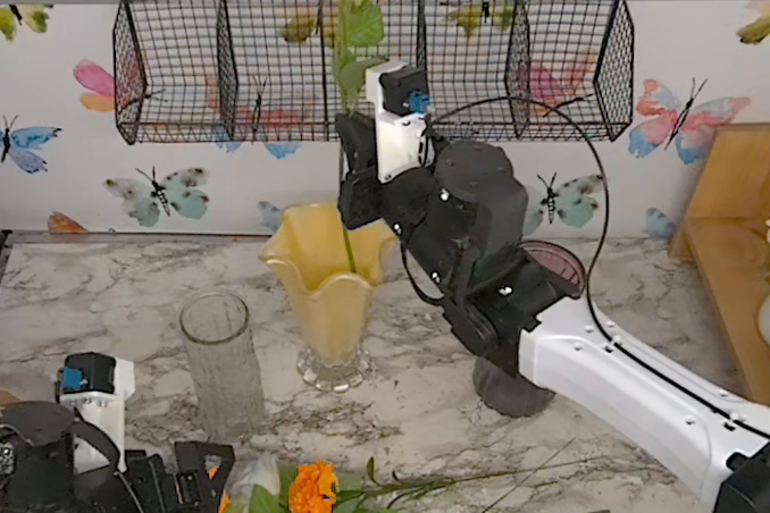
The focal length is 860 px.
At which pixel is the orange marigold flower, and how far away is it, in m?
(314, 488), 0.880 m
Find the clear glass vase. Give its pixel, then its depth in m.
(216, 325), 0.955 m
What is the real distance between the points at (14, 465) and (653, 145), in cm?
92.4
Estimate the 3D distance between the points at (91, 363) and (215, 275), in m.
0.565
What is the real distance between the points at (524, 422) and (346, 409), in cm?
21.6
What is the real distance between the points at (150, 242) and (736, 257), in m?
0.807
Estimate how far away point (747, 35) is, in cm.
103.6
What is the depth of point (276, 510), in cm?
89.3
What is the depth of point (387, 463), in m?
1.004
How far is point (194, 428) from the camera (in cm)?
103.5
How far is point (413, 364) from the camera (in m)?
1.095
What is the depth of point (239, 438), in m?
1.022
